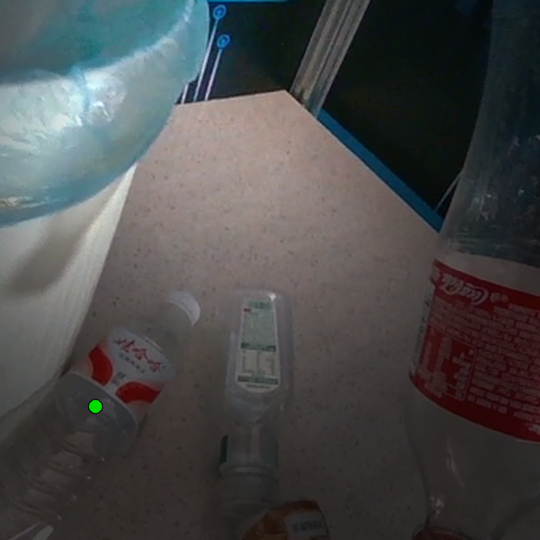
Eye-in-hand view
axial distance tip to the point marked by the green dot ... 0.217 m.
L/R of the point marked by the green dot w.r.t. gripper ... Left.
